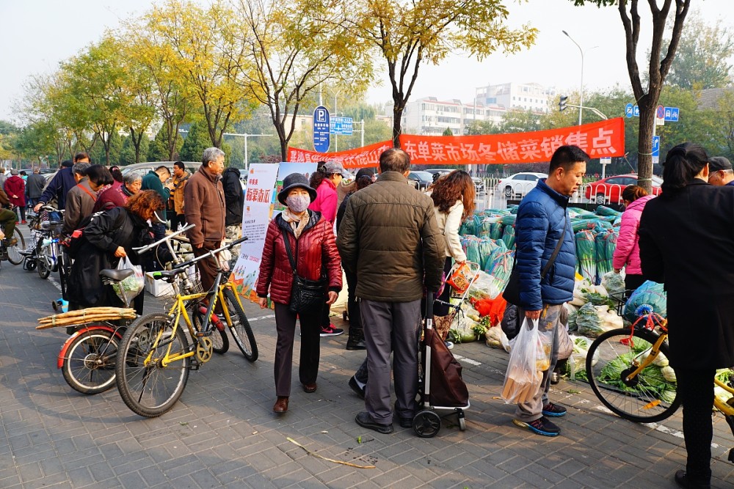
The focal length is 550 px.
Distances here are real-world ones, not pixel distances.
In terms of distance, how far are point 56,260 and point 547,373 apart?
27.9ft

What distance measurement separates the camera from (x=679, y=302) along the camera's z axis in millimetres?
2984

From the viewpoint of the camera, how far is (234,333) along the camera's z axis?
5.25m

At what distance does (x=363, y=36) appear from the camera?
32.5 feet

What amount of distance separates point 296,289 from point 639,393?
2.70m

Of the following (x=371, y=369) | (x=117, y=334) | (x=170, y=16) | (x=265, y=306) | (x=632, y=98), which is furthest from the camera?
(x=632, y=98)

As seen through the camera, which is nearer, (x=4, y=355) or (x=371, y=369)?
(x=371, y=369)

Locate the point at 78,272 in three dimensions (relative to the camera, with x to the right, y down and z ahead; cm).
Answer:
(-255, 25, 487)

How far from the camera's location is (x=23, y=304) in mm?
7727

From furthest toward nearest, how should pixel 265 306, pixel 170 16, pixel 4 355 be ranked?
pixel 170 16
pixel 265 306
pixel 4 355

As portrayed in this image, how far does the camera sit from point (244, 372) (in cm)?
508

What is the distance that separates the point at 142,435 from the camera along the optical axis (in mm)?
3840

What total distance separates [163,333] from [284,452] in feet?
4.60

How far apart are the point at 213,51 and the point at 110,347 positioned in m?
15.4

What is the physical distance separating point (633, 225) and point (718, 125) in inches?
1569

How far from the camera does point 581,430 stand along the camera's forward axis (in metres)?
3.90

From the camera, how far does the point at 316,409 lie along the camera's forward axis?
168 inches

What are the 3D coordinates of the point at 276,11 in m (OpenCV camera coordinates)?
(-2.28, -5.88, 13.91)

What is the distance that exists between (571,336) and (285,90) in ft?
46.0

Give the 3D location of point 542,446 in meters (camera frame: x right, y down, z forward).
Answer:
(1.16, 1.34, 3.67)

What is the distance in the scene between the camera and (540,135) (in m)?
8.44

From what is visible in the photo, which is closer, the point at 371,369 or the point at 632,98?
the point at 371,369
